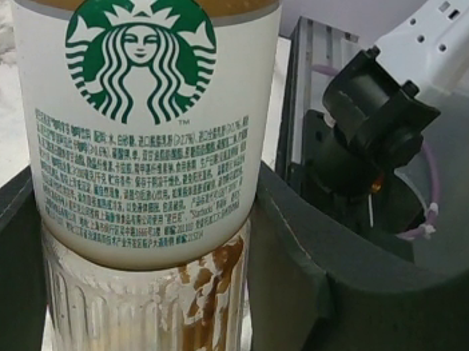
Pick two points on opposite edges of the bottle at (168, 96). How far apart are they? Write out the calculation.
Physical span ≈ 4.6 cm
Edge pixels: (24, 96), (269, 96)
Span in pixels = 269 - 24 = 245 px
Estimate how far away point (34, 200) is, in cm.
11.5
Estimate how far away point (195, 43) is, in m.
0.083
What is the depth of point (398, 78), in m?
0.429
